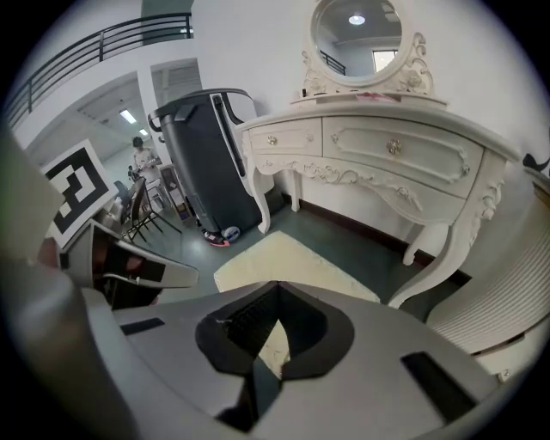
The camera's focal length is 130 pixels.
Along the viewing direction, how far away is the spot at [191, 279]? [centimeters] 11.9 centimeters
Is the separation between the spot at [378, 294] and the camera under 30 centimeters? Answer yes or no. no
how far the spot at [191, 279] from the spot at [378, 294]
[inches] 33.4 inches
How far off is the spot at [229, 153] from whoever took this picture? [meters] 0.758 meters
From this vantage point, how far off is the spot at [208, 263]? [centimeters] 90.3 centimeters
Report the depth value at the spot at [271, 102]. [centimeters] 76.7 centimeters
